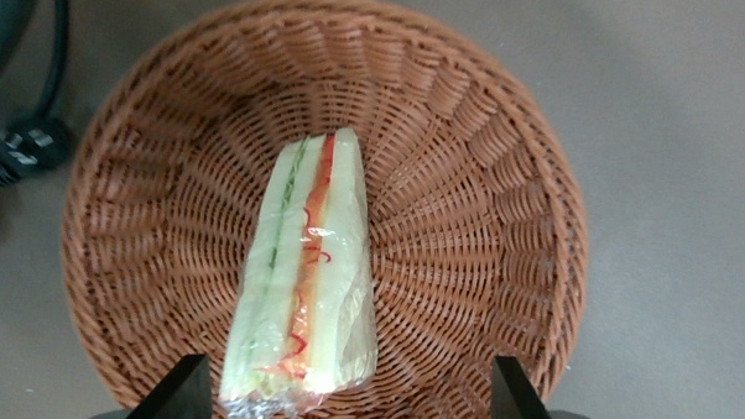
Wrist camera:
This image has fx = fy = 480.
<question>offset fingertips→the basket located at [486, 153], gripper frame, all three axes
Reply in plain English.</question>
<answer>7 centimeters right, 6 centimeters up and 13 centimeters forward from the fingertips.</answer>
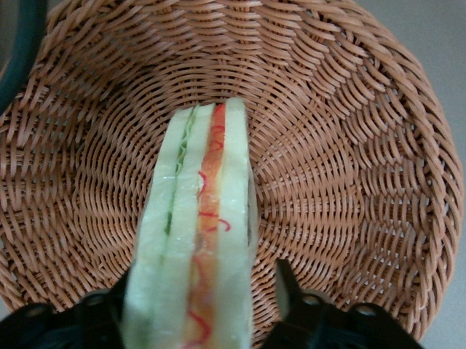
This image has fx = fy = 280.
<question>offset fingertips→the basket located at [349, 145], gripper frame, all three axes
Reply in plain English.</question>
<answer>9 centimeters right, 7 centimeters up and 4 centimeters forward from the fingertips.</answer>
